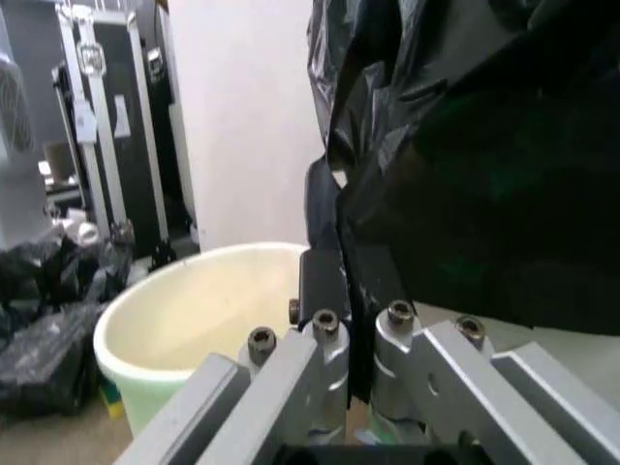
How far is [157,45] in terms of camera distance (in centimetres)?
143.6

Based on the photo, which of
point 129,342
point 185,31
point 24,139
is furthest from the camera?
point 24,139

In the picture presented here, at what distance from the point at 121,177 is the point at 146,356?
0.92 meters

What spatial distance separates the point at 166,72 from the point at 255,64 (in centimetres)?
102.4

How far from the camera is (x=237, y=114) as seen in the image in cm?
67.8

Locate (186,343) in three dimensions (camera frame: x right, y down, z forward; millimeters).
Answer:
(-162, 109, 420)

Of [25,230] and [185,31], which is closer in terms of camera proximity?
[185,31]

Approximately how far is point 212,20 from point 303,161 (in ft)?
1.14

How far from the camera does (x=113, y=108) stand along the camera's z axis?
108.7 centimetres

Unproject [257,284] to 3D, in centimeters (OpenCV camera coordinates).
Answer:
(-6.8, 5.0, 42.6)

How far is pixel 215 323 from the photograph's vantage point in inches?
17.03

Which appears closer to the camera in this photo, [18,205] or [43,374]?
[43,374]

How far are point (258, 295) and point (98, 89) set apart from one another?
993 millimetres

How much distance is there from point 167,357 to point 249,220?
0.34 metres

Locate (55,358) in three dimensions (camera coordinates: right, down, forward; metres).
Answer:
(-0.497, 0.184, 0.614)

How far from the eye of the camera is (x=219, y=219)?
790mm

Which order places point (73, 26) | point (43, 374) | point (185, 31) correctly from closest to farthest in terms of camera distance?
point (43, 374) → point (185, 31) → point (73, 26)

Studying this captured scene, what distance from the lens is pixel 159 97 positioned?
4.831ft

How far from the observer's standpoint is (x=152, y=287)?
404 millimetres

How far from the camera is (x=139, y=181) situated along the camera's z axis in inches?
45.87

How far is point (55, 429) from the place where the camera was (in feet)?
1.89

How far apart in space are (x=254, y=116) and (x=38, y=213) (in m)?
1.22

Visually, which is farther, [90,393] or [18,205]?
[18,205]
